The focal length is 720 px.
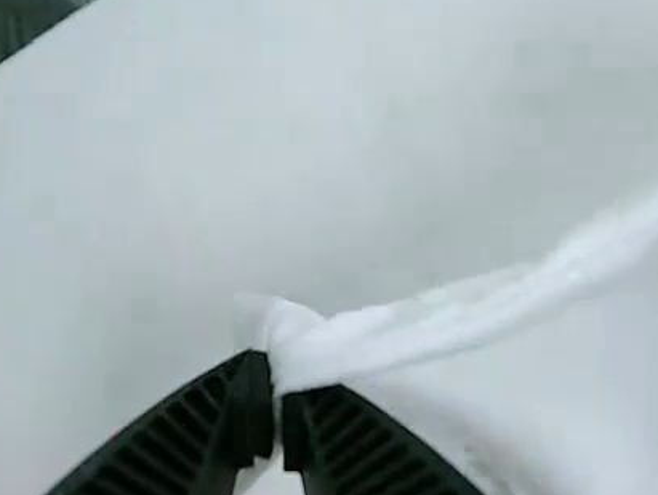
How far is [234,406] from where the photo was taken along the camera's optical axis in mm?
118

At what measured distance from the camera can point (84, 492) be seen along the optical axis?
0.093 metres

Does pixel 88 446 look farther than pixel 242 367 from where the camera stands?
Yes

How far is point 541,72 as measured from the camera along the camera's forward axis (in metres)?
0.318

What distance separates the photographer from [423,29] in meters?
0.350

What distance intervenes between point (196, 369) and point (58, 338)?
98mm

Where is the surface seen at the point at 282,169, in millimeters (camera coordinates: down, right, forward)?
(-39, -23, 364)

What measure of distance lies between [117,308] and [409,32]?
0.680 feet

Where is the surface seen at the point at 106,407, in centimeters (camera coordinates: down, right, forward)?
(8.4, -11.7, 37.6)

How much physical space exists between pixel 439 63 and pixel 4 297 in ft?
0.938

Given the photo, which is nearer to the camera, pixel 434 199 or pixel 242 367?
pixel 242 367

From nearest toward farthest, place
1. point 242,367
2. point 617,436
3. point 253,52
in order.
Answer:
point 242,367 < point 617,436 < point 253,52

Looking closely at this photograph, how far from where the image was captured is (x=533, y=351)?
261mm

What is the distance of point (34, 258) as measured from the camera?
0.426 meters

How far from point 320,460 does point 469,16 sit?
0.920ft

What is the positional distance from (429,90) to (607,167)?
0.088 meters

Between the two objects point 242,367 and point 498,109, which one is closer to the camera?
point 242,367

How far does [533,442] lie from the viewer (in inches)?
9.89

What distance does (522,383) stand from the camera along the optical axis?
25.8 centimetres

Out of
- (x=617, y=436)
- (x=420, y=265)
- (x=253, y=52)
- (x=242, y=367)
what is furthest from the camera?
(x=253, y=52)

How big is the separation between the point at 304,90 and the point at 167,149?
0.286ft

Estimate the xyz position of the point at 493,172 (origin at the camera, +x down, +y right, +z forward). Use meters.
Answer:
(-0.032, 0.071, 0.315)

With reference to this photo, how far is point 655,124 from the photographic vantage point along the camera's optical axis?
0.293 m
